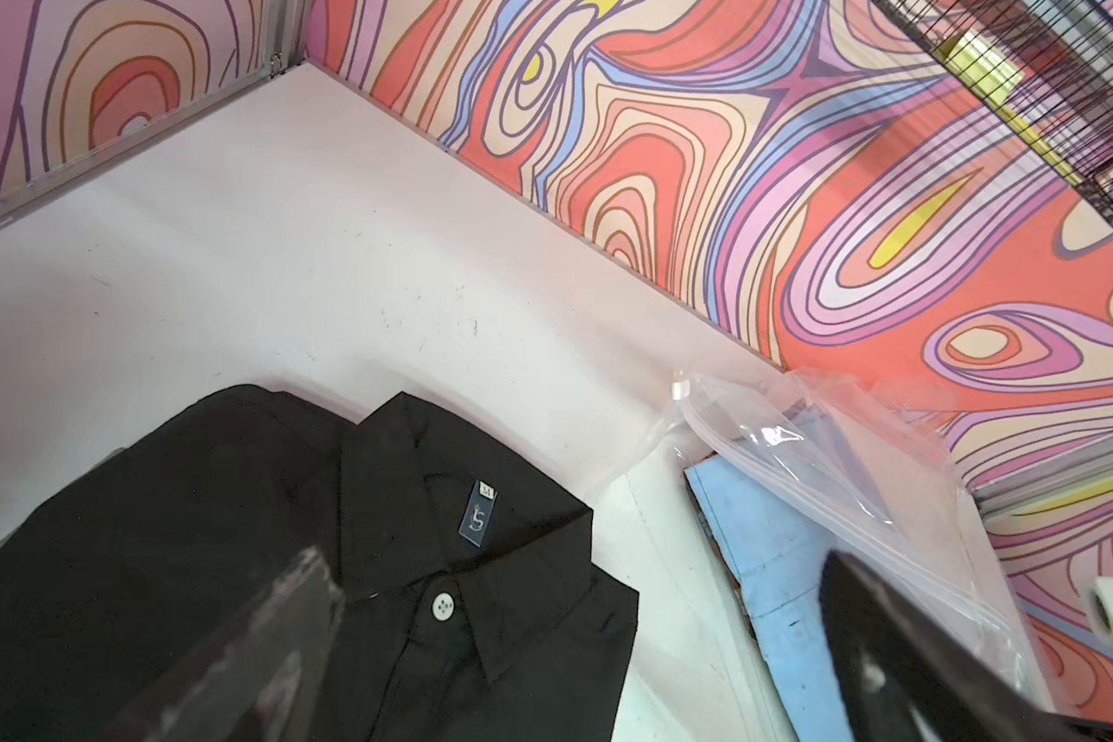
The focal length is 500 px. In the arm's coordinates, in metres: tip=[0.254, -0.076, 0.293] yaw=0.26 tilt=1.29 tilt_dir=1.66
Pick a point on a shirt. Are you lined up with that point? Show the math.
Shirt: at (483, 642)
Going straight down, the gripper lands at: (327, 724)
Offset right in the picture ≈ 0.063 m
Offset up in the picture ≈ 0.034 m
Picture right, in the arm's axes = (cos(yaw), sin(yaw)) = (cos(0.26), sin(0.26)) = (0.966, 0.257)
Picture up, in the arm's axes = (-sin(yaw), cos(yaw)) = (-0.257, 0.966)
Move = offset right × picture right + offset up × picture up = 0.063 × (0.966, 0.257) + 0.034 × (-0.257, 0.966) = (0.052, 0.049) m
New position = tip + move = (0.254, -0.076) + (0.052, 0.049) = (0.306, -0.027) m
Distance to move = √(0.052² + 0.049²) = 0.071 m
Lined up (within 0.02 m)? 0.071 ≥ 0.02, so no
